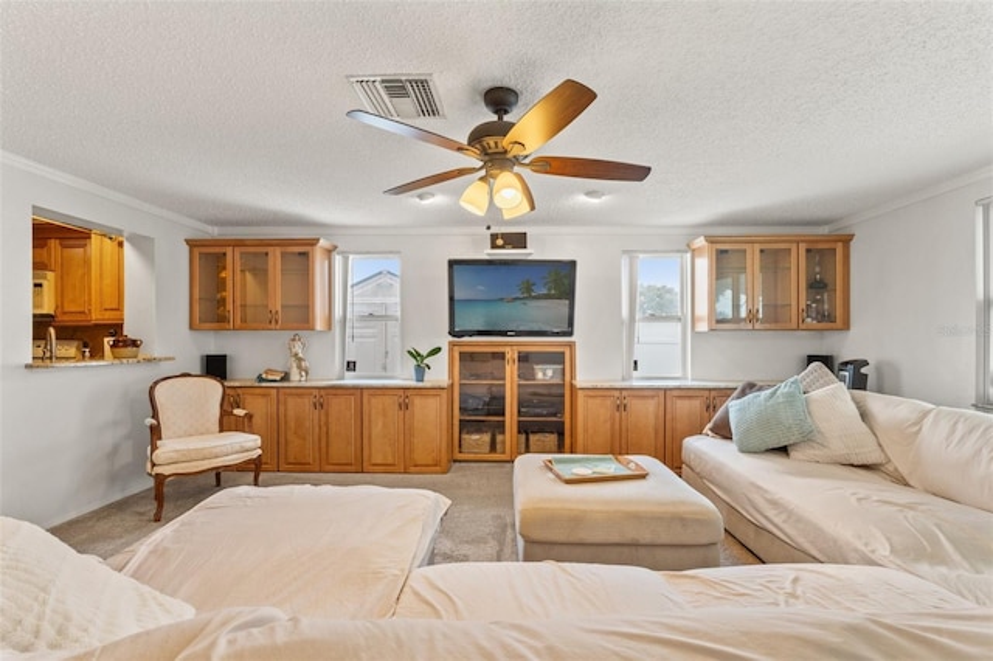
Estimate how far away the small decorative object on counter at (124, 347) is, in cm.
349.6
